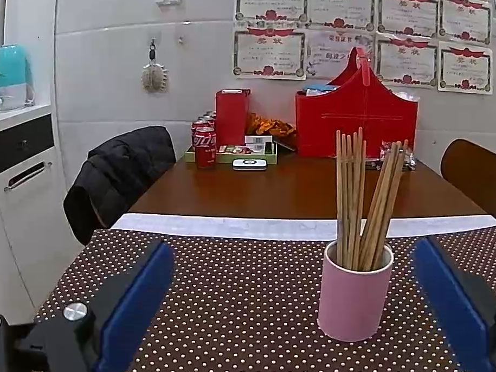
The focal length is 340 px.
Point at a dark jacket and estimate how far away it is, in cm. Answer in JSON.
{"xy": [116, 172], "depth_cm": 76.9}
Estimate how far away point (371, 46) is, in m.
1.207
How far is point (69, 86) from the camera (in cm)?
118.5
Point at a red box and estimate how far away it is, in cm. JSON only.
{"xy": [364, 103], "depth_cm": 105.3}
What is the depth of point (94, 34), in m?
1.136
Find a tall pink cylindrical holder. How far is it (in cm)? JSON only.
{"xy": [351, 296], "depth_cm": 33.8}
